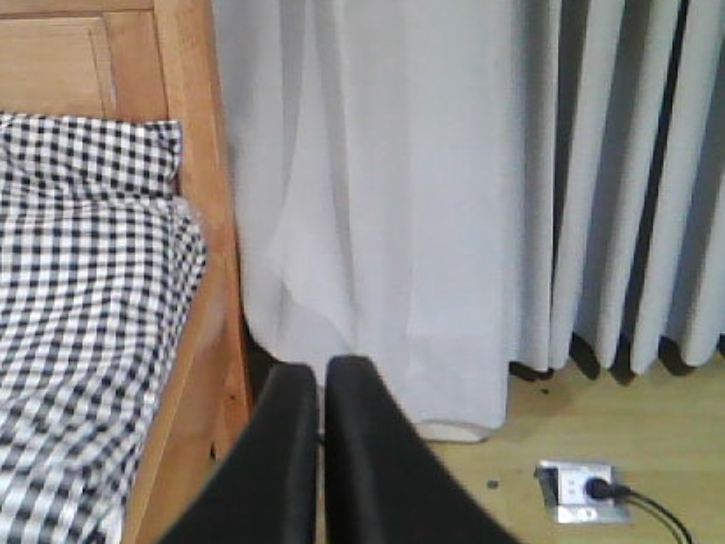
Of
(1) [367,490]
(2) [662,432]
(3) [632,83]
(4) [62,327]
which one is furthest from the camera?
(2) [662,432]

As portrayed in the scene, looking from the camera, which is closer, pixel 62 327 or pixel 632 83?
pixel 62 327

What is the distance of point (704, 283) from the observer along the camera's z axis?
4.882ft

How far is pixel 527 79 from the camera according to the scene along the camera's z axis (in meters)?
1.298

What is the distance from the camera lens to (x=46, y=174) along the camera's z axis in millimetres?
1072

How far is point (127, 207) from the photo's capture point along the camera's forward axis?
1013 mm

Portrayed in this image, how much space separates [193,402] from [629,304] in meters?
0.835

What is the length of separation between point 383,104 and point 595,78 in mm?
338

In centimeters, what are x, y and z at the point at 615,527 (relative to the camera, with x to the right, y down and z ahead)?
(36.5, 36.8, 132.9)

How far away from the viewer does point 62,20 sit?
3.476 feet

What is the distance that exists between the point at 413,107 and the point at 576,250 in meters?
0.410

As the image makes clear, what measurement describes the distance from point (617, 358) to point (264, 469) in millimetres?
1621

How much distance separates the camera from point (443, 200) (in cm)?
126.3

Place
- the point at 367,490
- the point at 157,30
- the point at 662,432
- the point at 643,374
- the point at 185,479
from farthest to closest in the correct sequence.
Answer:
1. the point at 643,374
2. the point at 662,432
3. the point at 157,30
4. the point at 185,479
5. the point at 367,490

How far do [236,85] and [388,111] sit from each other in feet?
0.717

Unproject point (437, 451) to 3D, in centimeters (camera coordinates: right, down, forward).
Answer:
(12.2, 29.1, 145.7)

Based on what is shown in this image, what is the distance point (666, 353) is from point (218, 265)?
0.900m

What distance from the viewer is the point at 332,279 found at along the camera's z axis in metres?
1.285

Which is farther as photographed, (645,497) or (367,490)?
(645,497)

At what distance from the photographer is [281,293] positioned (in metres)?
1.294

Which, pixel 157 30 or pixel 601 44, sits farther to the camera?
pixel 601 44

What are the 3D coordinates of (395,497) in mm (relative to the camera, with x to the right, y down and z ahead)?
(3, 21, 85)

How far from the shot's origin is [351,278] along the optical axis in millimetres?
1280
